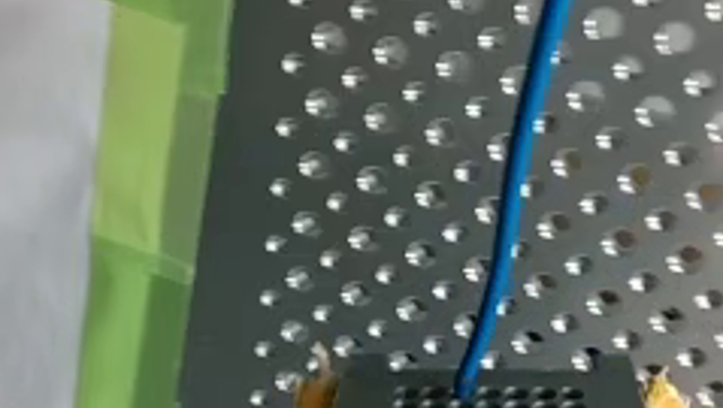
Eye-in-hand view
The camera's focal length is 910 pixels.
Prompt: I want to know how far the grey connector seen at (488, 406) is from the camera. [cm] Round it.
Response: 12 cm

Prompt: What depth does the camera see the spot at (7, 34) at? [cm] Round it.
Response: 33 cm

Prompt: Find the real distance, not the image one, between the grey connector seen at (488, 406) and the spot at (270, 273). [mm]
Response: 204 mm

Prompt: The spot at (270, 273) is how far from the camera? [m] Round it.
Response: 0.31 m

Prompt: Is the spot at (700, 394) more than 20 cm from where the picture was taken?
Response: yep

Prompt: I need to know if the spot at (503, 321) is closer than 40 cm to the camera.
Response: yep

